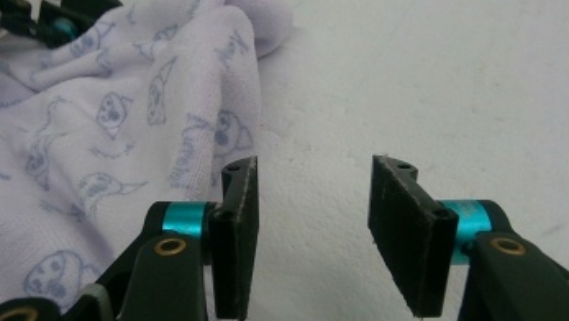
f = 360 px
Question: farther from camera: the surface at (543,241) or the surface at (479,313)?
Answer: The surface at (543,241).

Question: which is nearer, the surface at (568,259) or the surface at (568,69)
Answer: The surface at (568,259).

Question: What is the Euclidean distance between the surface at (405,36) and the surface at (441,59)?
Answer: 2.8 cm.

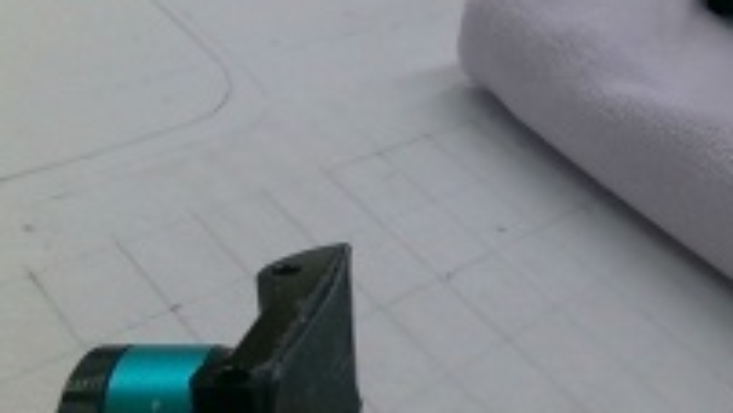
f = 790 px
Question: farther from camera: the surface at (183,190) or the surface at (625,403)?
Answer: The surface at (183,190).

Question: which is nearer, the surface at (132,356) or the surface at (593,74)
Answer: The surface at (132,356).

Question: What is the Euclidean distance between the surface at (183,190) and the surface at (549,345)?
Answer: 10.0 cm.

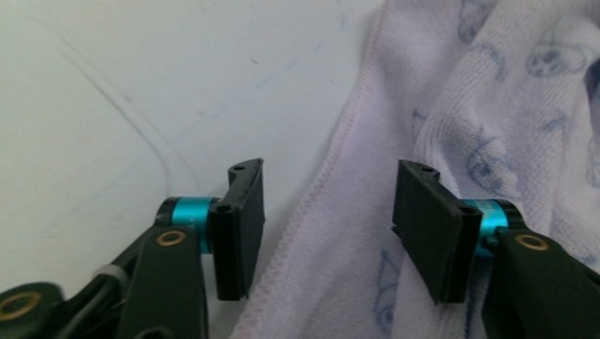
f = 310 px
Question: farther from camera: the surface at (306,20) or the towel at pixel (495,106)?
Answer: The surface at (306,20).

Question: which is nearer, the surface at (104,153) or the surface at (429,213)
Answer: The surface at (429,213).

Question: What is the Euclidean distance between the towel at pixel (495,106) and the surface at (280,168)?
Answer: 7.8 cm.

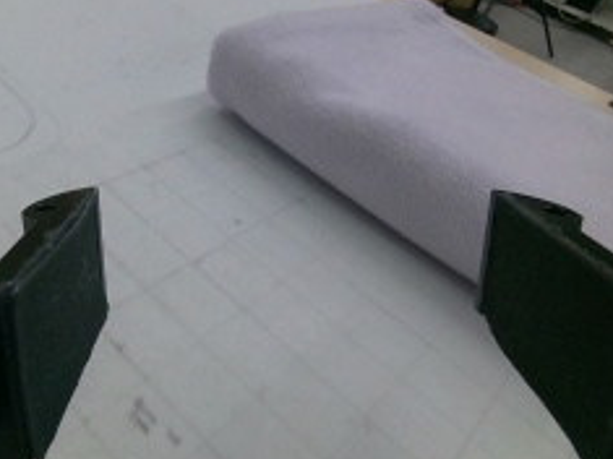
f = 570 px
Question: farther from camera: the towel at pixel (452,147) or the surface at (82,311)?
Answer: The towel at pixel (452,147).

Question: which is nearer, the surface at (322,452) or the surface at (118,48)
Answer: The surface at (322,452).

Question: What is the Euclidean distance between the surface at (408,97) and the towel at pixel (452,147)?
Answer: 4.3 cm.

